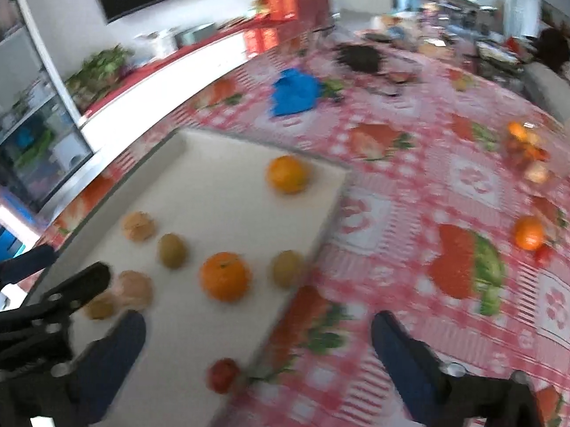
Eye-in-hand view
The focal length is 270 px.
the orange near (224,275) span across: 3.5cm.
estimated 3D distance, the small red tomato near (224,372) to the orange near (224,275): 6.4cm.
the orange near (224,275) or the small red tomato near (224,372) nearer camera: The small red tomato.
